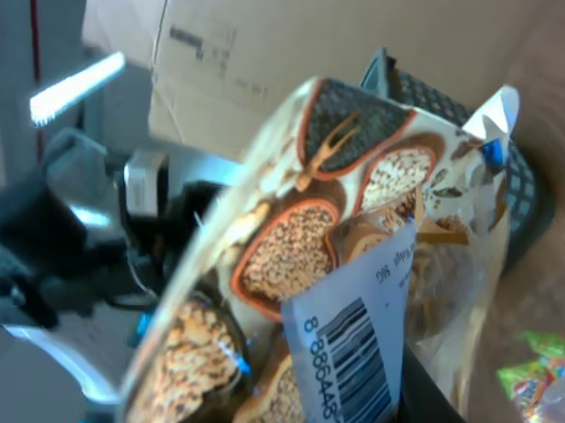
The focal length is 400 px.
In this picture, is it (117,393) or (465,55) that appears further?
(465,55)

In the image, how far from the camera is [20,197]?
0.340 m

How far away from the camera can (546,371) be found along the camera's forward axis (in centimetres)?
38.4

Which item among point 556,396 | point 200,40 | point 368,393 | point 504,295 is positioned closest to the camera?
point 368,393

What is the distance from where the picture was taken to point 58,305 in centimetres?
37.6

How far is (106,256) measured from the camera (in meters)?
0.368

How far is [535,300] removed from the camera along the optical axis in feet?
1.610

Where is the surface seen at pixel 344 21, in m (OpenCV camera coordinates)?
(0.127, -0.387, 0.807)

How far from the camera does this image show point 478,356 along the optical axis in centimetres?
56.1

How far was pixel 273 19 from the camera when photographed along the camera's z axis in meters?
0.823

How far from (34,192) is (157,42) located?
651 millimetres

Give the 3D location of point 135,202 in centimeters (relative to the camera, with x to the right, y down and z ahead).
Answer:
(-11.5, -0.7, 33.0)

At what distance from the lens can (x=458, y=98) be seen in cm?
85.3

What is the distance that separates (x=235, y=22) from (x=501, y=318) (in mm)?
737

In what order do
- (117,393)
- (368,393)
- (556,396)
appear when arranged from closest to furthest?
(368,393) → (556,396) → (117,393)

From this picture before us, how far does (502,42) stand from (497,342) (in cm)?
60.5

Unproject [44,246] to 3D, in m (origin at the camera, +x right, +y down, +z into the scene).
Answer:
(-0.190, 0.028, 0.341)

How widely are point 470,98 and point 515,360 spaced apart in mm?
580

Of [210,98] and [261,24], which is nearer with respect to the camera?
[261,24]

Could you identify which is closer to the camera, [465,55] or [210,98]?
[465,55]

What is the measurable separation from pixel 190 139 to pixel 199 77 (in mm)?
163

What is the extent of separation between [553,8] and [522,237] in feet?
1.656

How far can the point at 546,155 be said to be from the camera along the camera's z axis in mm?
573
